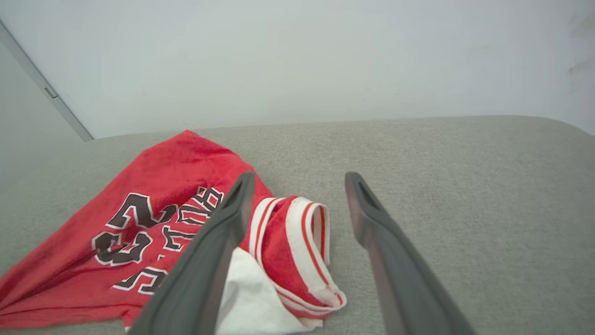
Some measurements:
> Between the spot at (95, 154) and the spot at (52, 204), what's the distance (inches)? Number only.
6.2
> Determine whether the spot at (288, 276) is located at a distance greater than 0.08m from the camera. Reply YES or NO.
YES
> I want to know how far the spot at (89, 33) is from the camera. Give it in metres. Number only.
0.561
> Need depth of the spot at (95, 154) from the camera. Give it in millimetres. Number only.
475
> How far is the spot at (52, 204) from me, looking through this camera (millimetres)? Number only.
349
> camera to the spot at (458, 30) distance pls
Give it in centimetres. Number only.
43.2
